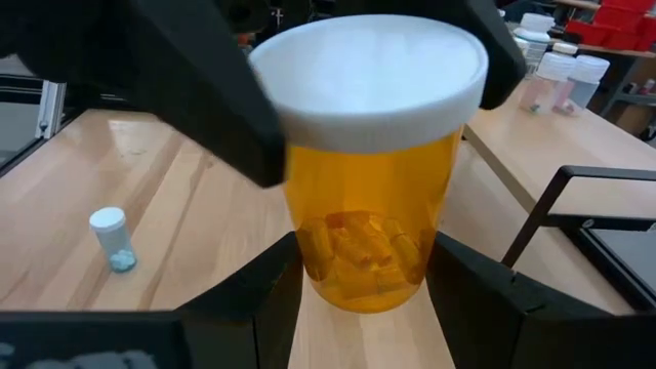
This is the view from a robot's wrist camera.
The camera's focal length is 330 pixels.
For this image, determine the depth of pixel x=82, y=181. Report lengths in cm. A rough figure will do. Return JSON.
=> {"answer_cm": 41}
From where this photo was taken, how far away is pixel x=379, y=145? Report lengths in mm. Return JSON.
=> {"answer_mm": 54}
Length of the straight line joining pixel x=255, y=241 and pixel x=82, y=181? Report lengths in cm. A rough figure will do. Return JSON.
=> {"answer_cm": 24}
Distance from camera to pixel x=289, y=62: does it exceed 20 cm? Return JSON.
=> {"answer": false}
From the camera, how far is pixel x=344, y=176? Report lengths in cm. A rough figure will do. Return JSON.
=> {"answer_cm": 6}
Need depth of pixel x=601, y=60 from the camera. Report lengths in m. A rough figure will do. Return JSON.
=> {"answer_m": 0.36}
